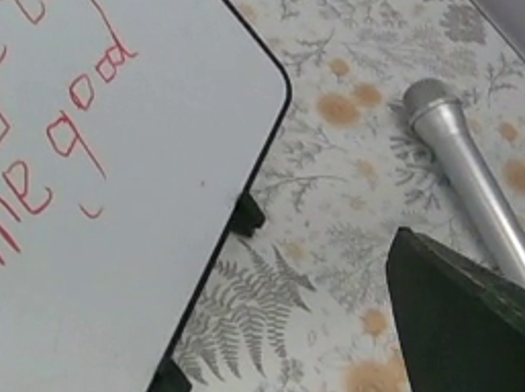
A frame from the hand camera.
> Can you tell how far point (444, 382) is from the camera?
5.1 inches
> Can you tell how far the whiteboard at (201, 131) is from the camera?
23.7 inches
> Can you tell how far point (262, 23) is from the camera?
30.9 inches
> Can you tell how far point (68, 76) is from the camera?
20.4 inches
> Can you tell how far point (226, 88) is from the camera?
24.9 inches
